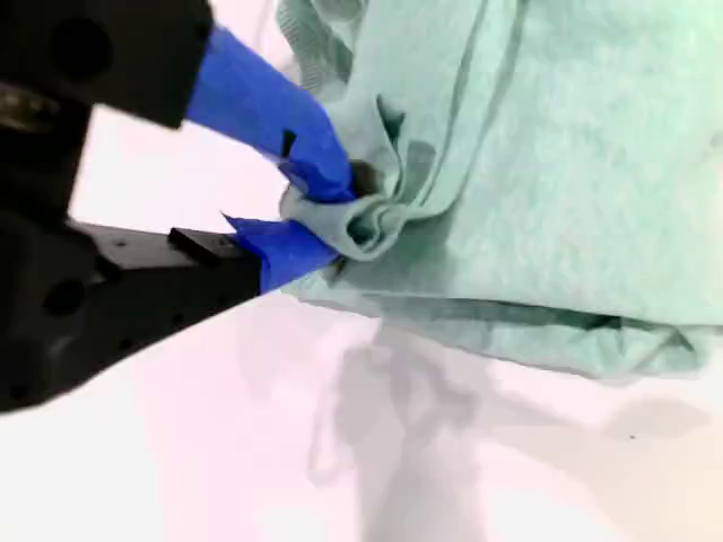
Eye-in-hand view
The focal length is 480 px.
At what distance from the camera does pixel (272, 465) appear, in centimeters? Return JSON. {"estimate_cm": 21.5}
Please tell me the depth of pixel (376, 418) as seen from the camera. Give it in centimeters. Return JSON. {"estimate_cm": 18.0}
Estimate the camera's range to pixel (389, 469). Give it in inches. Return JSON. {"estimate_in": 7.1}
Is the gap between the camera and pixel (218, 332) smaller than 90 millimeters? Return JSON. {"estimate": false}
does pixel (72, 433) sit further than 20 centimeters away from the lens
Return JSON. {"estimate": true}
